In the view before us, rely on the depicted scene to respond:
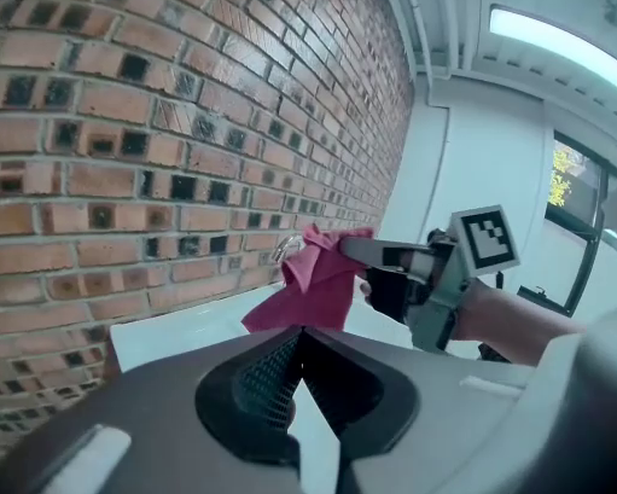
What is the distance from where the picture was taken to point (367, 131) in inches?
30.84

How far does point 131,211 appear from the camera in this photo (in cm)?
22.5

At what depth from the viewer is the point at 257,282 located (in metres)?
0.574

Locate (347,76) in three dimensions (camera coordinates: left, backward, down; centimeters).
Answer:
(-14.8, -50.6, -61.5)

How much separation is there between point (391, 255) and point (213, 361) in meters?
0.179

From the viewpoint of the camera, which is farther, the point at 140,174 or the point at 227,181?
the point at 227,181

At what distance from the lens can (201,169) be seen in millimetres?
300

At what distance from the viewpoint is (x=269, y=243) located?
0.549 meters

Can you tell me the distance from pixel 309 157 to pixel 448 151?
1.564 metres

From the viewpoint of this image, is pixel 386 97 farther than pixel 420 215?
No

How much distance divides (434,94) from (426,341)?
85.18 inches

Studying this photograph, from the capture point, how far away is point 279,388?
3.24 inches

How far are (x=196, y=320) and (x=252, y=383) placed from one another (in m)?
0.420

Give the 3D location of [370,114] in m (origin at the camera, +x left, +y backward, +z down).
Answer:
(-0.303, -0.738, -0.637)

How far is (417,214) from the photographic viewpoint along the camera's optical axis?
1.518 m

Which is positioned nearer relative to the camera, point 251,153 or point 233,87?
point 233,87

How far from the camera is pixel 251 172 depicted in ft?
1.303

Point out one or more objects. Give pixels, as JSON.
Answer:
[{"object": "cloth", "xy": [315, 280]}]
